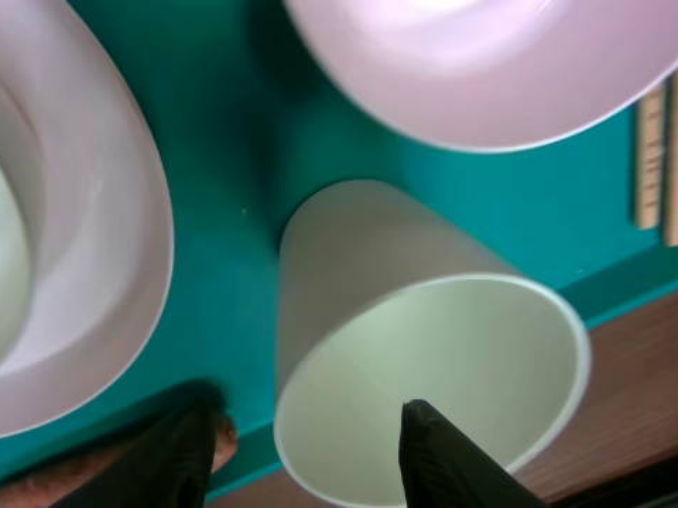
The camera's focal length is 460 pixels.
Would the left arm have the shorter reach to the white bowl at <488, 91>, if arms stood at the photo's left and right edges?
=> No
Moving the white bowl at <488, 91> which way, left or right, would make it more off-centre in the picture?
=> Right
With sorted(objs, key=lambda o: o.x), would the white plate at <12, 51> appear before or after a detection at the image's centre column?
=> Before
